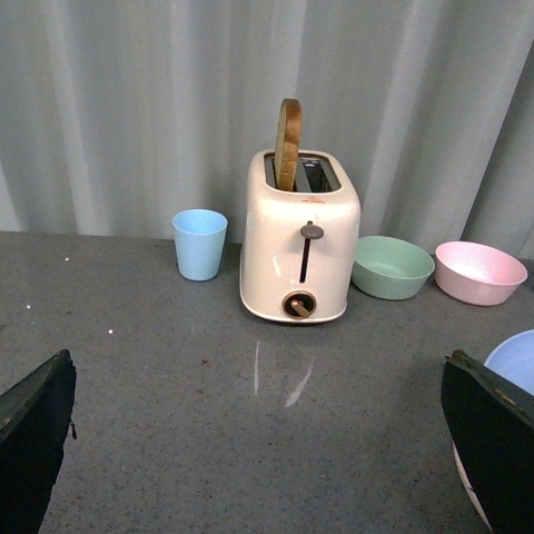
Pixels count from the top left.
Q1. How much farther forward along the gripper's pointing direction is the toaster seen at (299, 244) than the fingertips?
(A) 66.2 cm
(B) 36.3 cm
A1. B

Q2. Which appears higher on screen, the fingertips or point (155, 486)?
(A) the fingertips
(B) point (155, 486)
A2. A

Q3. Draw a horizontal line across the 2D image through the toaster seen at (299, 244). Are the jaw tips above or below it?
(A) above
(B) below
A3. B

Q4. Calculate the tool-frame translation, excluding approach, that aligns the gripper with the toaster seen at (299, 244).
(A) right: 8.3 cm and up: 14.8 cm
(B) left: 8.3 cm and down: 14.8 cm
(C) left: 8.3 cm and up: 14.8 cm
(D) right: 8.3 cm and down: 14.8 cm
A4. D

